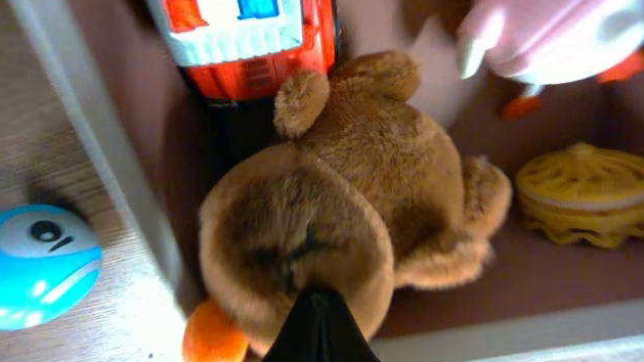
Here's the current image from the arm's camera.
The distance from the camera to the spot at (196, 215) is 0.120 metres.
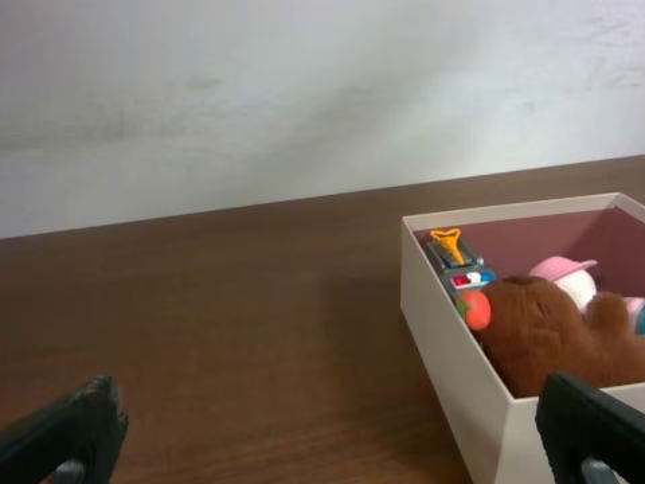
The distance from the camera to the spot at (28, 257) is 0.531 metres.
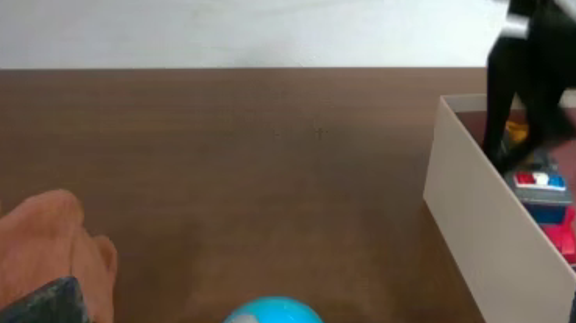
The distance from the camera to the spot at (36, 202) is 0.267 metres.
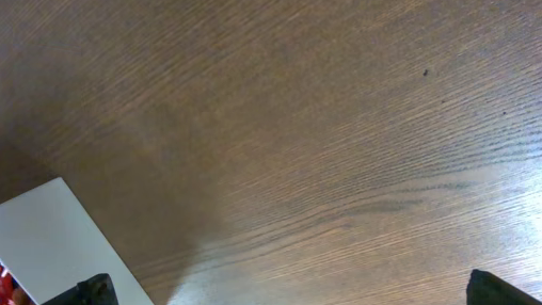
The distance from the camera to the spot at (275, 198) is 0.303 metres.
